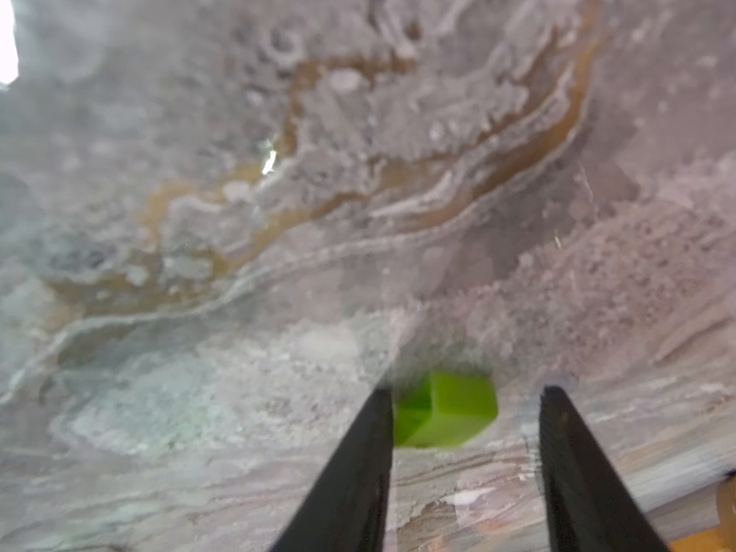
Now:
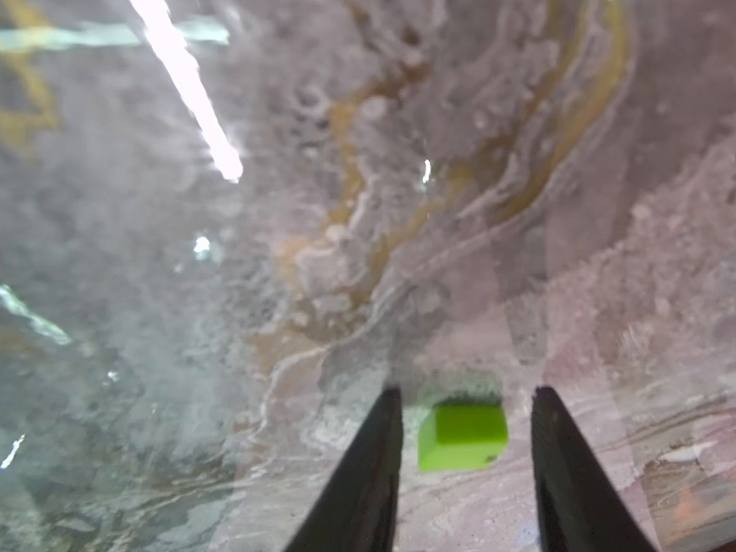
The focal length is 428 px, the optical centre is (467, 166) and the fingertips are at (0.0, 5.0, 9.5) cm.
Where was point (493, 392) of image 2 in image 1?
[316, 406]
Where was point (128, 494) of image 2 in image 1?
out of view
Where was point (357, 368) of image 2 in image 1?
[176, 349]
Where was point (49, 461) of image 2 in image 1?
out of view
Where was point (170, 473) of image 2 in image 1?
out of view
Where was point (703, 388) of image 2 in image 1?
[505, 434]
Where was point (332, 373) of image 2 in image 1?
[141, 350]
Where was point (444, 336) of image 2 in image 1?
[296, 334]
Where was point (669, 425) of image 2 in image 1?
[463, 467]
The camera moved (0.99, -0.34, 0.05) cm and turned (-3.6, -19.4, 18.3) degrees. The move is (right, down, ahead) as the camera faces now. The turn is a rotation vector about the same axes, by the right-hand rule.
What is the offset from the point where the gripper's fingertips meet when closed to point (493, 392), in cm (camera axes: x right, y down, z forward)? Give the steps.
Match in image 1: (316, 406)
Lens distortion: small, but non-square pixels can throw off triangulation
Estimated depth ≈ 9.9 cm
Right of the camera ≈ 0.6 cm
Down from the camera ≈ 4.9 cm
Offset = (right, down, depth) - fingertips = (0.6, 4.9, 9.9) - (0.0, 5.0, 9.5) = (0.6, -0.1, 0.4) cm
If I closed now, would that point be between the fingertips? yes
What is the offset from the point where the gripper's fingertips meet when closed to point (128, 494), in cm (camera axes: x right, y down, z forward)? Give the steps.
Match in image 1: out of view, so can't triangulate
Estimated depth ≈ 12.1 cm
Right of the camera ≈ -9.6 cm
Down from the camera ≈ 8.7 cm
Offset = (right, down, depth) - fingertips = (-9.6, 8.7, 12.1) - (0.0, 5.0, 9.5) = (-9.6, 3.7, 2.6) cm
If I closed now, would that point be between the fingertips? no
